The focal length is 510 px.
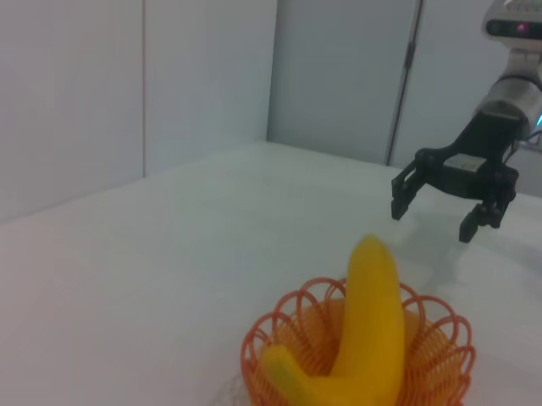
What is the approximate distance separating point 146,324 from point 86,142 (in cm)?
32.6

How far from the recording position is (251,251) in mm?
572

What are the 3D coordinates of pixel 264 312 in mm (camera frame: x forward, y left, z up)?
(454, 1, -95)

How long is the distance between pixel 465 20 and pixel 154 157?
23.52 inches

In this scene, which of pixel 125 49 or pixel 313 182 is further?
pixel 313 182

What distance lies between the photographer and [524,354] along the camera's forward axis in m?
0.43

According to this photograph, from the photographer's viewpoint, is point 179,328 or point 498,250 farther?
point 498,250

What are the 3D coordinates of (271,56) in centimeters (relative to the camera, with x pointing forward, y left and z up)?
(109.8, -1.3, 31.7)

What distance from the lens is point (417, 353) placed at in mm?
369

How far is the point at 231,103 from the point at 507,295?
0.62 meters

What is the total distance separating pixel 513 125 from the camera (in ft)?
1.74

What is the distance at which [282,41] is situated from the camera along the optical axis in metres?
1.10

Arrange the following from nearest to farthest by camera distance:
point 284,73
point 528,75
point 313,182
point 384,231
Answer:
1. point 528,75
2. point 384,231
3. point 313,182
4. point 284,73

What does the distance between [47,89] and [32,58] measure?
0.127ft

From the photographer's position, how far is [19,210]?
1.954 ft

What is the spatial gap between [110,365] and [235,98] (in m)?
0.70

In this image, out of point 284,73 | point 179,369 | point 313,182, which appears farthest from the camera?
point 284,73

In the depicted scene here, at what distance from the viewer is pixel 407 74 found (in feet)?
3.27

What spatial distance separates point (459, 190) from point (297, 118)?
2.143 ft

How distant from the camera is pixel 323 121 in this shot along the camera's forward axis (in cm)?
110.9

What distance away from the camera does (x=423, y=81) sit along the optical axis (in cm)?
98.7

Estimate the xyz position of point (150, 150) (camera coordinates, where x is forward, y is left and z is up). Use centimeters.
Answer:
(78.7, 17.5, 8.4)
